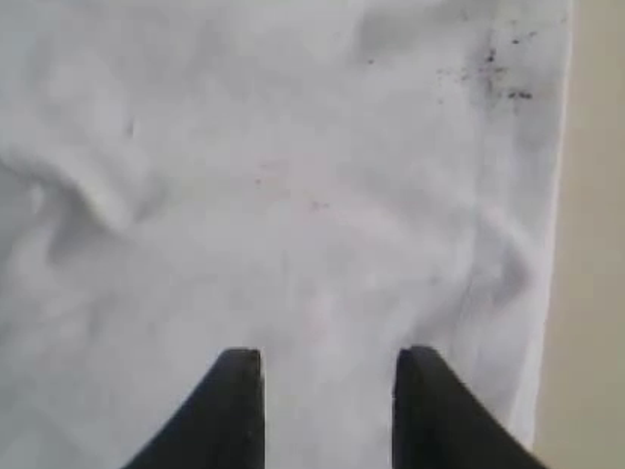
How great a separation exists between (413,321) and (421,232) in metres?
0.03

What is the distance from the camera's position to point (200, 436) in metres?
0.09

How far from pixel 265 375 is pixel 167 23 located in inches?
4.19

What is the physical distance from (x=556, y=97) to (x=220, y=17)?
98 mm

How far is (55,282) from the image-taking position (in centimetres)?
22.1

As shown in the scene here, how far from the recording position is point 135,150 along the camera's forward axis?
0.717 ft

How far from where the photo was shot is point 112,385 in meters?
0.22

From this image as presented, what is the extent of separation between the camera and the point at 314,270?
211mm

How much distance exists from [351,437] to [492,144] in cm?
9.0

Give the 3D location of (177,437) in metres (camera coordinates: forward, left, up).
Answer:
(0.089, 0.016, -0.024)

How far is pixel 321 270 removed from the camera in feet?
0.69

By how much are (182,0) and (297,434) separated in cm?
12.9

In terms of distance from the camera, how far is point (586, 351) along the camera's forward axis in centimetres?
20.0

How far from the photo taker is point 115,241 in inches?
8.61

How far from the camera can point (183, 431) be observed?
9.0 centimetres

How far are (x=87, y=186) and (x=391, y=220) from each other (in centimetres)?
9.0

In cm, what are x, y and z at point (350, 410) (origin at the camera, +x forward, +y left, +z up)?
(20.9, -1.1, -4.9)

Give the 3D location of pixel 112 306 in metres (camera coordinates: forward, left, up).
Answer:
(0.219, 0.058, -0.021)
